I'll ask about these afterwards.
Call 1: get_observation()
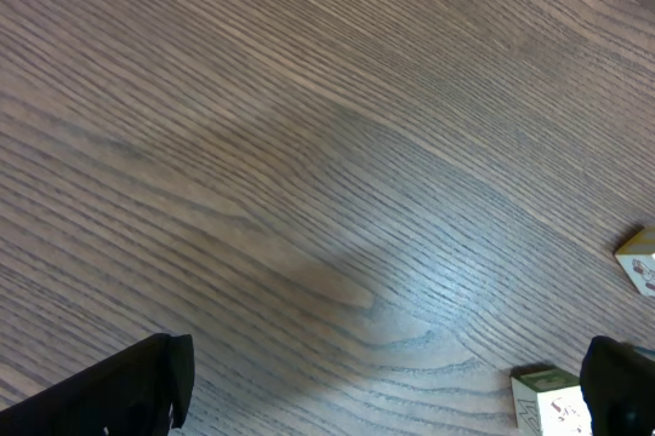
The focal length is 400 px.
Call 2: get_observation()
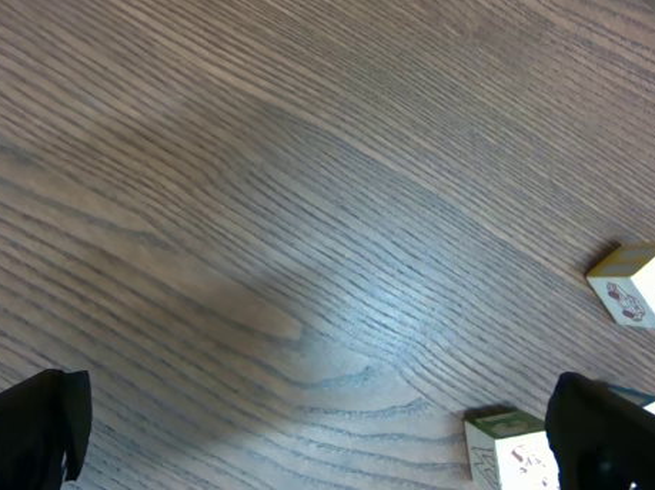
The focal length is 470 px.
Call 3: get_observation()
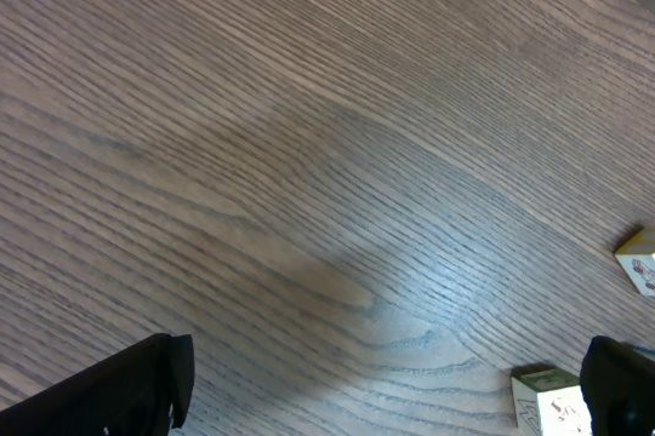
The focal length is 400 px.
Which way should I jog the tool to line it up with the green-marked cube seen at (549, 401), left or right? Right.
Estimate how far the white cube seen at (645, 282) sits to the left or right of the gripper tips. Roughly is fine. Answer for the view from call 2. 16cm right.
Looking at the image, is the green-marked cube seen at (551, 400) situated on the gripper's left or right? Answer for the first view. Right.
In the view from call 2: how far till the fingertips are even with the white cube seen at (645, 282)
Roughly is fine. Roughly 11cm.
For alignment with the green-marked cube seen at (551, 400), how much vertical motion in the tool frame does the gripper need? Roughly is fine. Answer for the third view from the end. 10cm down.
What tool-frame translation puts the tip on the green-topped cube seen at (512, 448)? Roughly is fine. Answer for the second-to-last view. 9cm right / 10cm down / 7cm forward.
